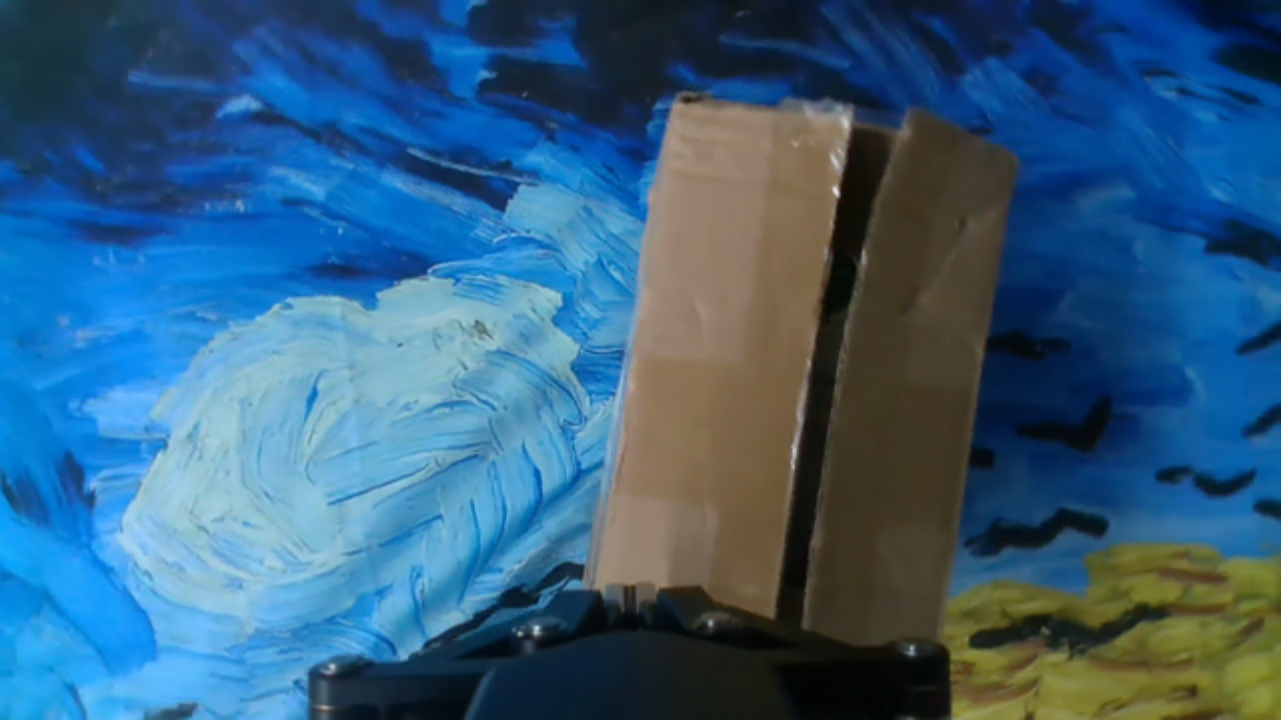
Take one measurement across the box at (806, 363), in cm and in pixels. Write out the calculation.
Physical size ~ 11.0 cm
Opposite edges: (633, 334), (974, 392)
Apparent size = sqrt((974 - 633)**2 + (392 - 334)**2) = 346 px
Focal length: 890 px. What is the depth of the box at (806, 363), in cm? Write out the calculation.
Distance = focal length * physical size / apparent size = 890 * 11.0 / 346 = 28.3 cm
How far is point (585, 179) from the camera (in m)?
0.42
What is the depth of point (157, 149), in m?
0.41
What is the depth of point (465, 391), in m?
0.42
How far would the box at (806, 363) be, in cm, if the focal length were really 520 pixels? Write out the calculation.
Distance = focal length * physical size / apparent size = 520 * 11.0 / 346 = 16.5 cm
